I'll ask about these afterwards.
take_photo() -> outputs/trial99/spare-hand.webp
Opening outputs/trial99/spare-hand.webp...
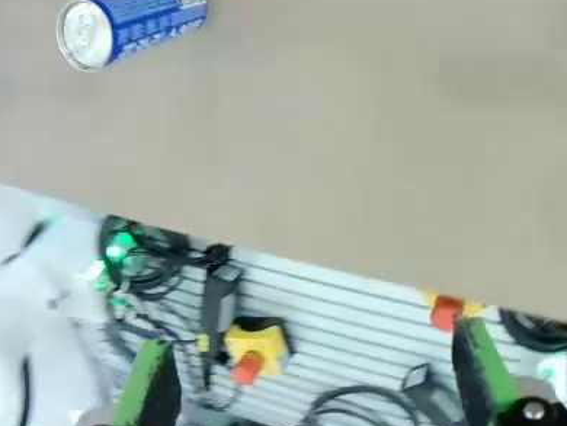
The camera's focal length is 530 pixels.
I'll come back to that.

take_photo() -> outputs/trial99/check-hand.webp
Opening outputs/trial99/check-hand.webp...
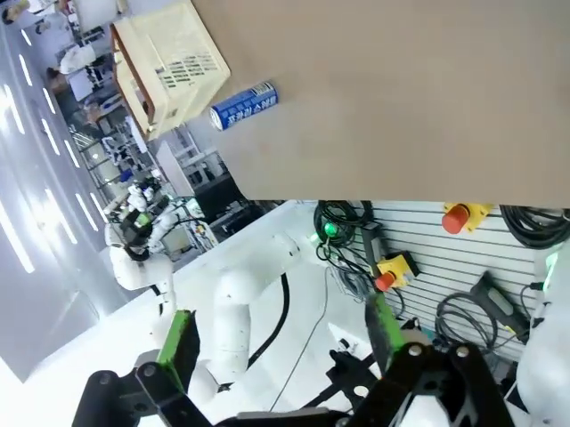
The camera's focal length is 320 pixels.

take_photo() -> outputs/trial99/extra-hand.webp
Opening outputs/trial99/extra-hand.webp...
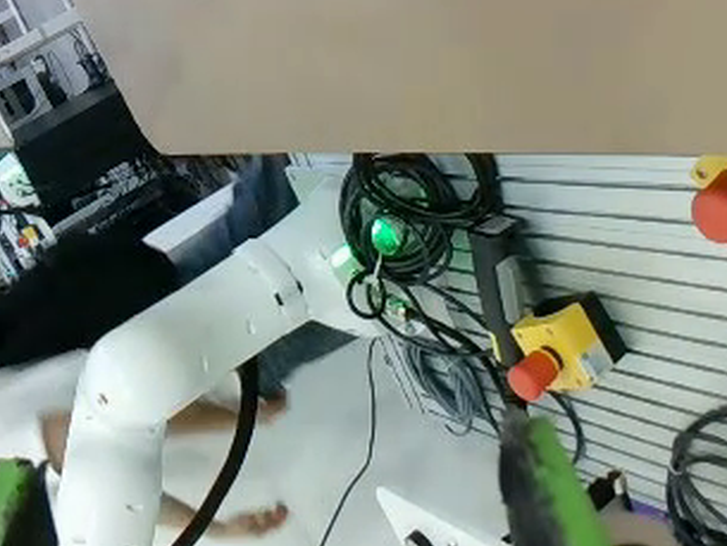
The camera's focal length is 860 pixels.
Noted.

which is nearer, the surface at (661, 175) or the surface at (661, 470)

Going with the surface at (661, 175).

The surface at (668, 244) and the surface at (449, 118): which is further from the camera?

I think the surface at (668, 244).

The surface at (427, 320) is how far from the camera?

The surface at (427, 320) sits about 965 mm away.

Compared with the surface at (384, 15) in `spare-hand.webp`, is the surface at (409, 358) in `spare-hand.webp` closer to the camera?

No

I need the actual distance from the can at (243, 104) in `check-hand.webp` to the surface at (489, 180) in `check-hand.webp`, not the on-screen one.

Roughly 428 mm.

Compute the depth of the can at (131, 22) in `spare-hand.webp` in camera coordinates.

That's 342 mm.

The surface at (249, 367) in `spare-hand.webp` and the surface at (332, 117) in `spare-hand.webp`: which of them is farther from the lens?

The surface at (249, 367) in `spare-hand.webp`, I'd say.

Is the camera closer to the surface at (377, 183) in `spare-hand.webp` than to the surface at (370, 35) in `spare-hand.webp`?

No

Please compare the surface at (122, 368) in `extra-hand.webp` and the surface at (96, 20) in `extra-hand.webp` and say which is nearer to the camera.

That's the surface at (122, 368) in `extra-hand.webp`.

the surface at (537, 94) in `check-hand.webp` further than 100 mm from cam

Yes

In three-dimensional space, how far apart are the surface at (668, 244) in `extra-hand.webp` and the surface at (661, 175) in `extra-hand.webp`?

roughly 68 mm

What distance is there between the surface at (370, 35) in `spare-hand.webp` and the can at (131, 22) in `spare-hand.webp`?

Approximately 181 mm.

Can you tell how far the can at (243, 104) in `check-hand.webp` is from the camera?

Close to 562 mm.

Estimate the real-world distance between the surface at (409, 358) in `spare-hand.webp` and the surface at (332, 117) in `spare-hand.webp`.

Close to 436 mm.

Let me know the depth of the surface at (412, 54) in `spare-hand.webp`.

It's roughly 385 mm from the lens.

